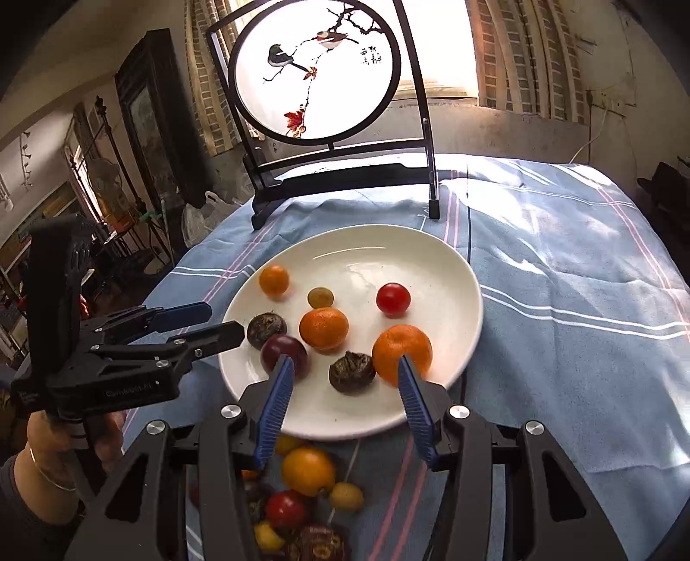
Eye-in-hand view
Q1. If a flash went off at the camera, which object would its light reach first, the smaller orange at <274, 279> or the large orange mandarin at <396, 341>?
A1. the large orange mandarin

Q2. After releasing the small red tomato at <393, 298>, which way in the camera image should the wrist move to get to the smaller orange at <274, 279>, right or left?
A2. left

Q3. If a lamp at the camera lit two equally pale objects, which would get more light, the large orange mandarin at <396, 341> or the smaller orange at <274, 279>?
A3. the large orange mandarin

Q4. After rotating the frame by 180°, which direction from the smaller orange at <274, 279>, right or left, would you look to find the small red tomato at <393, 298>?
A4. left

